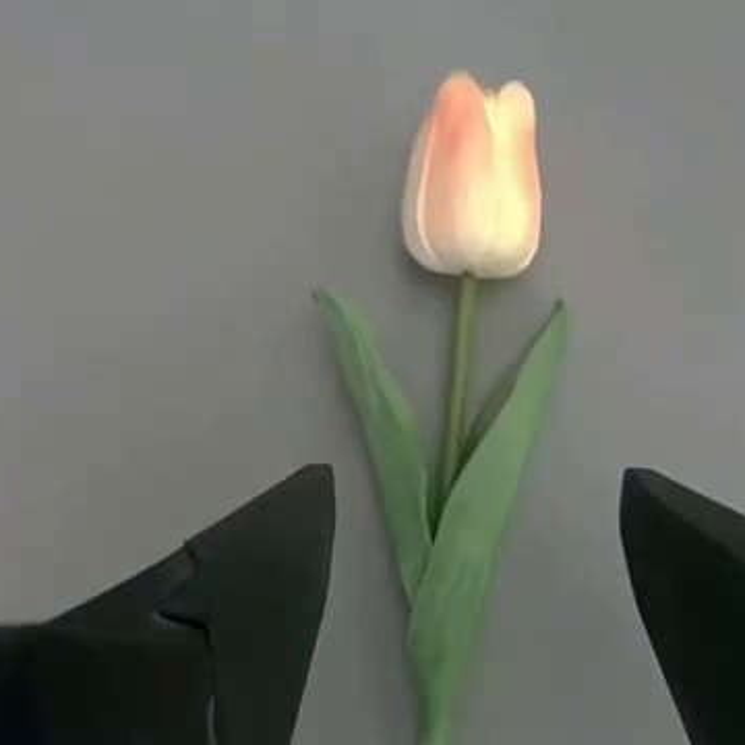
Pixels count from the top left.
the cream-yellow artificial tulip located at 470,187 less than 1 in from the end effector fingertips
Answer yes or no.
No
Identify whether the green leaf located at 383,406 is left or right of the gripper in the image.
Left
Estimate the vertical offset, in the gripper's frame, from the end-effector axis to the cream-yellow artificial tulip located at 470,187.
1.7 in up
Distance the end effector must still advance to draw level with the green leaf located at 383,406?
1.8 in
